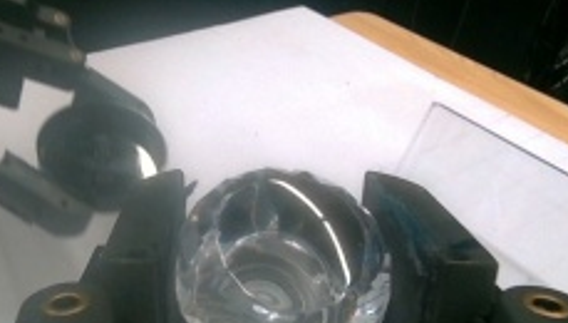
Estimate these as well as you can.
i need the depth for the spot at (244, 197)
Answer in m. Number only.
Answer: 0.091
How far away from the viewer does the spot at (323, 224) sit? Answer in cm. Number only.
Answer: 9.0
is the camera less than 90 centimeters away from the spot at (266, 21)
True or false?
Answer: True
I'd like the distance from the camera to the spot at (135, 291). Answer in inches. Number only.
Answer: 2.9
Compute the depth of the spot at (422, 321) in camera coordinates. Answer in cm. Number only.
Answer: 8.0
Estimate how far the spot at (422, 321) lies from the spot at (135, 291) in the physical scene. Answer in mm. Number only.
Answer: 42
